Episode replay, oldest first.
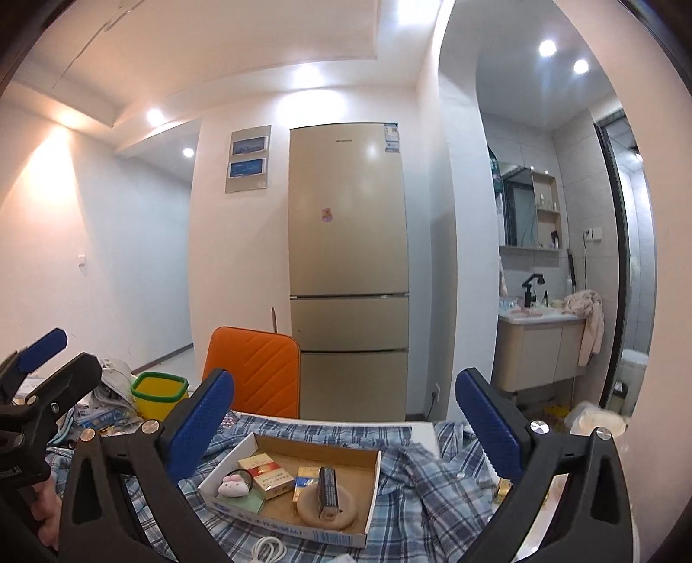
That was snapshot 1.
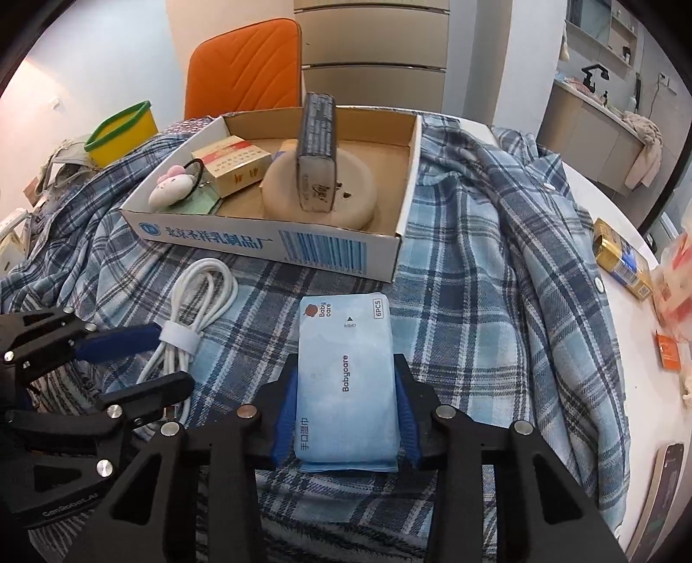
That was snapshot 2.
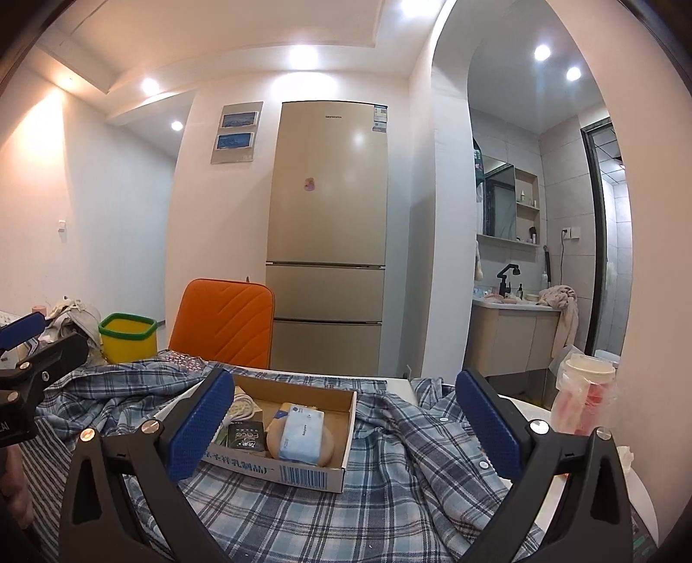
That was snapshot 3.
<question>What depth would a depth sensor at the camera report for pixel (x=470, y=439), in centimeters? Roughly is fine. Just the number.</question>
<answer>28</answer>
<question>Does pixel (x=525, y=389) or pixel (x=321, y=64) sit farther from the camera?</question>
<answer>pixel (x=525, y=389)</answer>
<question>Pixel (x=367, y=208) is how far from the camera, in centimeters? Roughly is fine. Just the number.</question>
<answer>112</answer>
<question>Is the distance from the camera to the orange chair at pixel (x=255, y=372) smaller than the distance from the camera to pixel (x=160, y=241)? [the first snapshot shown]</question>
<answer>yes</answer>
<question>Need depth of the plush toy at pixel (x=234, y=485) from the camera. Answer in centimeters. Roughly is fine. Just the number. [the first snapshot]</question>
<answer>28</answer>
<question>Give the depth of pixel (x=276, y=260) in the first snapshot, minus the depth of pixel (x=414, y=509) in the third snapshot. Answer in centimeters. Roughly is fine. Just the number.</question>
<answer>146</answer>
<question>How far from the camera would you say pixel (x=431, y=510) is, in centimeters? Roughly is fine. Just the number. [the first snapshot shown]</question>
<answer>25</answer>
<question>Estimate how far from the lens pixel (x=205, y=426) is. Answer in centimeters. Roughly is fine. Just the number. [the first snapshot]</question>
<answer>8</answer>
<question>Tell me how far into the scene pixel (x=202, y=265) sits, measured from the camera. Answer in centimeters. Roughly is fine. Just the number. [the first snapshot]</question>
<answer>168</answer>
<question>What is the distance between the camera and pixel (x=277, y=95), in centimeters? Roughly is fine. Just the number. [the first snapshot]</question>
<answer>155</answer>
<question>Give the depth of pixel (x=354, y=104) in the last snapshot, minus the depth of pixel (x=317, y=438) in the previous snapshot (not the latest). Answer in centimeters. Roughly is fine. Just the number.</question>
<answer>97</answer>
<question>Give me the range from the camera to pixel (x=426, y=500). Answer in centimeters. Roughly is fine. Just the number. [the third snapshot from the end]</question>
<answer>27</answer>
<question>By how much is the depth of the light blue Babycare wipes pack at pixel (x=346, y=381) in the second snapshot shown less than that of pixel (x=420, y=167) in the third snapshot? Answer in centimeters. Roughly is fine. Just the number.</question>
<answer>130</answer>
